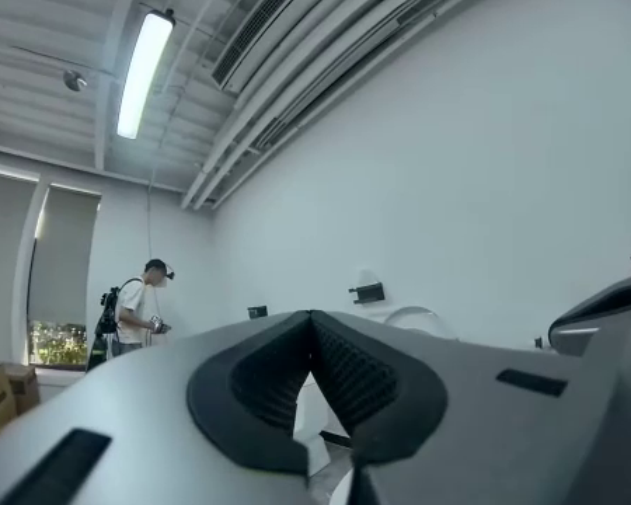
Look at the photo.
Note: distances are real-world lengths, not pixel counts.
How far from point column 390, row 136 is point column 442, row 205?

0.533 metres

How far from point column 202, row 70 is point column 415, row 143?

1.713 metres

How far from point column 363, row 244 is point column 440, row 274?

0.461 metres

So how far away from us is point column 202, row 70 in this picture?

1.168 metres

Estimate the distance between the camera and point column 157, row 306.

2.084 metres

Can you tell how far point column 390, row 136 is from the camera?

1.117 metres

Could you estimate how far point column 440, row 274 is from the camera?

0.956 metres

